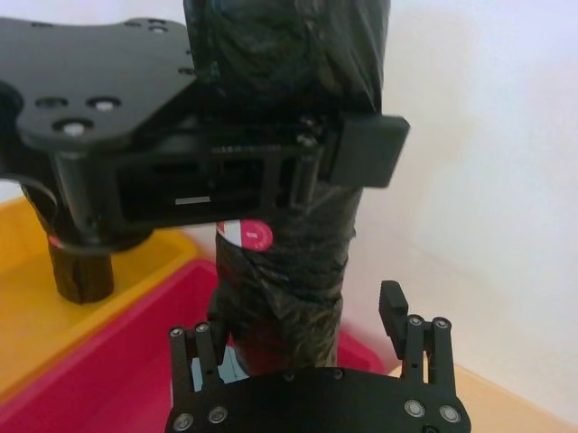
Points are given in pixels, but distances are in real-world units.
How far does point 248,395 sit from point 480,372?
8.94 inches

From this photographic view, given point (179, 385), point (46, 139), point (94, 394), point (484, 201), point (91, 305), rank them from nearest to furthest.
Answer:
point (46, 139), point (179, 385), point (484, 201), point (94, 394), point (91, 305)

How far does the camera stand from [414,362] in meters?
0.113

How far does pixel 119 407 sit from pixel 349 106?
0.284 meters

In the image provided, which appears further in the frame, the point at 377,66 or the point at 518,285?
the point at 518,285

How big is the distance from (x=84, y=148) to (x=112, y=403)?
26.6 cm

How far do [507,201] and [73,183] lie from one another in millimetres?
201

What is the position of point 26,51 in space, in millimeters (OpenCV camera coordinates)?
(-70, -44, 93)

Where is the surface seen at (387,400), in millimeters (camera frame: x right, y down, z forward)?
(24, 46, 88)

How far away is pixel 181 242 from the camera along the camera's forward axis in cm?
32.6

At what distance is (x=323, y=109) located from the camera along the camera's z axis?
0.246ft

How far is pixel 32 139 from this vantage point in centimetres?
6.1

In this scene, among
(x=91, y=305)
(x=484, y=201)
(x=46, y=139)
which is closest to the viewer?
(x=46, y=139)

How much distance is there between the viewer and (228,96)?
2.93 inches

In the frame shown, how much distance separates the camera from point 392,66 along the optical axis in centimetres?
19.0

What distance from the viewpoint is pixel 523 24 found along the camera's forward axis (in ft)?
0.503

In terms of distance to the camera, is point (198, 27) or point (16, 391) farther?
point (16, 391)

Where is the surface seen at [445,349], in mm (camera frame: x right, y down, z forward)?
(52, 44, 117)

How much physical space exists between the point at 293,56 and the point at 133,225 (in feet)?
0.159

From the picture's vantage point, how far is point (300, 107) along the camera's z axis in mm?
75

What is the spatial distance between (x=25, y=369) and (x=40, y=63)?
0.663ft

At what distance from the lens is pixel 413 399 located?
0.288 feet
